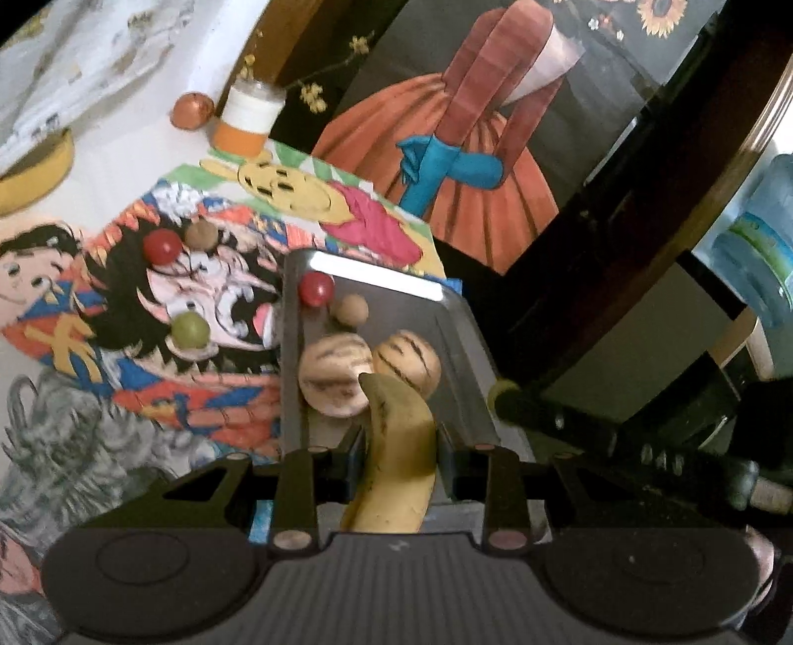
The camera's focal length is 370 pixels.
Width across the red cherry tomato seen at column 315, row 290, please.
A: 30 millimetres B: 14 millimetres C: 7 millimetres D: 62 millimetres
A: 30 millimetres
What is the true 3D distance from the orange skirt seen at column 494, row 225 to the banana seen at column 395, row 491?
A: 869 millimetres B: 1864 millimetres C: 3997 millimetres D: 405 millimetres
A: 869 millimetres
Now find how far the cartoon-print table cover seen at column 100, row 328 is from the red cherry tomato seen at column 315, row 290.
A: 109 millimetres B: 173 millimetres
B: 173 millimetres
